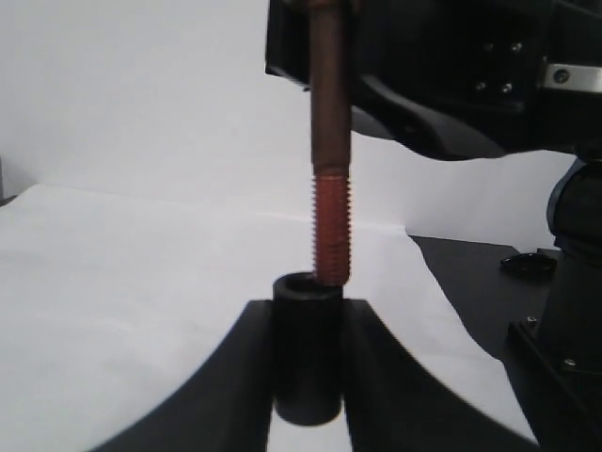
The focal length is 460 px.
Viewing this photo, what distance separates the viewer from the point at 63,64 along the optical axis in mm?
684

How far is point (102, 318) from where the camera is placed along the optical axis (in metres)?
0.401

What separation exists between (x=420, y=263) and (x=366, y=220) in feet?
0.492

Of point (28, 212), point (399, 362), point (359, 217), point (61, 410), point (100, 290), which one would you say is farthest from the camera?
point (359, 217)

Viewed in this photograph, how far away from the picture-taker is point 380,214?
2.386 feet

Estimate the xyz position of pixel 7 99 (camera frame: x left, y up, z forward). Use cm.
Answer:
(43.8, 15.9, 70.1)

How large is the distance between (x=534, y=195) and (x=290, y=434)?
0.569 meters

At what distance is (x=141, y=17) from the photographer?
66.2 centimetres

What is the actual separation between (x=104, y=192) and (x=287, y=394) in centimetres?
70.3

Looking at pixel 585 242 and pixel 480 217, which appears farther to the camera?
pixel 480 217

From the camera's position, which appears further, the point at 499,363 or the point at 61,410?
the point at 499,363

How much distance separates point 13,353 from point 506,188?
0.646 meters

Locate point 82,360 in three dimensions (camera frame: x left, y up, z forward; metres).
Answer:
(0.161, -0.113, 0.344)

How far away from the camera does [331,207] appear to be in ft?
0.344

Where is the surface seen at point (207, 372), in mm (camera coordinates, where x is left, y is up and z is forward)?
(17, -29, 82)

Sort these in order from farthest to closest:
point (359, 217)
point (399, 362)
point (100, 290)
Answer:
1. point (359, 217)
2. point (100, 290)
3. point (399, 362)

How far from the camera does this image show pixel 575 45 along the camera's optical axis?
0.122 m

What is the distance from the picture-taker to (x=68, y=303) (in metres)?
0.418

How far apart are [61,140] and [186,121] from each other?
19.6cm

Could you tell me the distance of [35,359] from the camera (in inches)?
13.36

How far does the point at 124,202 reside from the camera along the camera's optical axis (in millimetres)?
714

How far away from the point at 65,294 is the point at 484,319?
1.338ft

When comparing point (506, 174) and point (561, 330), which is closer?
point (561, 330)
